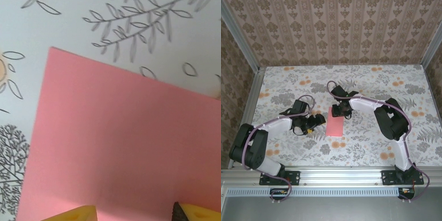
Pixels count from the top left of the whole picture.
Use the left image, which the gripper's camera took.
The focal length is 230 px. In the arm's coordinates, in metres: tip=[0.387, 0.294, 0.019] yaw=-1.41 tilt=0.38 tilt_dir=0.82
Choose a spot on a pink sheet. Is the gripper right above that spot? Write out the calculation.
Pink sheet: at (143, 135)
Where the gripper would land: (138, 208)
Error right in the picture: about 0.002 m
Error up in the picture: about 0.033 m
Picture right, in the arm's axes = (cos(yaw), sin(yaw)) = (cos(-1.41), sin(-1.41)) = (0.160, -0.987)
Picture up, in the arm's axes = (-sin(yaw), cos(yaw)) = (0.987, 0.160)
Move = error right * picture right + error up * picture up = 0.002 * (0.160, -0.987) + 0.033 * (0.987, 0.160) = (0.033, 0.003) m
Goal = tip + move = (0.387, 0.294) + (0.033, 0.003) = (0.420, 0.297) m
Distance to move = sqrt(0.033^2 + 0.003^2) = 0.033 m
Lined up (within 0.02 m)? 0.033 >= 0.02, so no
